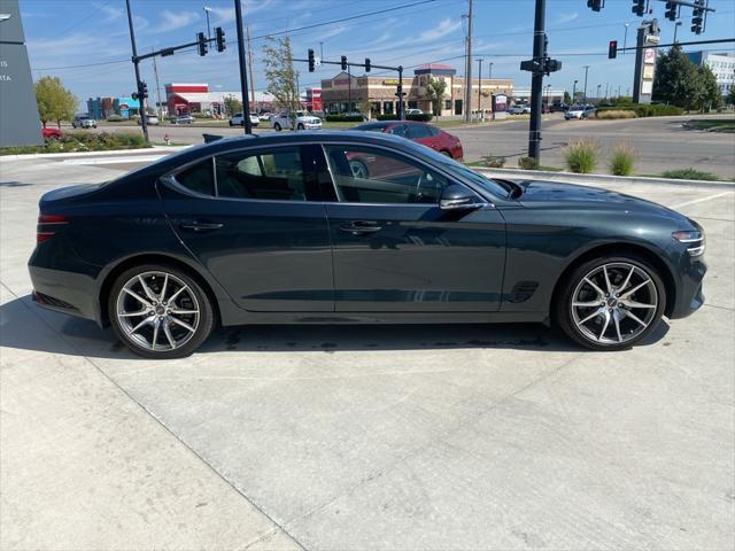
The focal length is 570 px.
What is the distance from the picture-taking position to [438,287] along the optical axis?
3.88 meters

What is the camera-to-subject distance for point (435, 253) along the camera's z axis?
3807 millimetres

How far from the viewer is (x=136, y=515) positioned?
2.52m

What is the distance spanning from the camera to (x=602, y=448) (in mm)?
2934

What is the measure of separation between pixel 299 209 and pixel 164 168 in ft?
3.36

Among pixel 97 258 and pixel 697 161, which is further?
pixel 697 161

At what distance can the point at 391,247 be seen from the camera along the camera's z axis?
3.80 metres

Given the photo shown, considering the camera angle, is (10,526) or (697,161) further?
(697,161)

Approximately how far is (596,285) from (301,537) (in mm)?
2669

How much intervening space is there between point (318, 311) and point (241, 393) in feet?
2.54

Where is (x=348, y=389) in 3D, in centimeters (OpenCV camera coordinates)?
(-12, 73, 359)

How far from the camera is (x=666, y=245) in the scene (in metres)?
3.86

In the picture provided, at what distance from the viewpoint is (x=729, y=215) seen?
28.5ft

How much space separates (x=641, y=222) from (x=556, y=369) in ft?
3.84

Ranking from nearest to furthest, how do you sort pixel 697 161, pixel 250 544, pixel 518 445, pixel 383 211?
pixel 250 544
pixel 518 445
pixel 383 211
pixel 697 161

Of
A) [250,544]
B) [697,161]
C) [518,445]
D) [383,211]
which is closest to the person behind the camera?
[250,544]

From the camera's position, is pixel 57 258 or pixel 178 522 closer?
pixel 178 522

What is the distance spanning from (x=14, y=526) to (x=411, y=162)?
3.00 m

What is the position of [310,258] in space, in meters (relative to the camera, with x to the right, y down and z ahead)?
(-0.39, -0.11, 3.86)

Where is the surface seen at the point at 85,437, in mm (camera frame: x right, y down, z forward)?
(-1565, 902, 3137)

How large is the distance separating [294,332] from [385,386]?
1206 millimetres

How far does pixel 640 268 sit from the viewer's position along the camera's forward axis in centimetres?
389

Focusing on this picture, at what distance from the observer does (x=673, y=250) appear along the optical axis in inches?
152
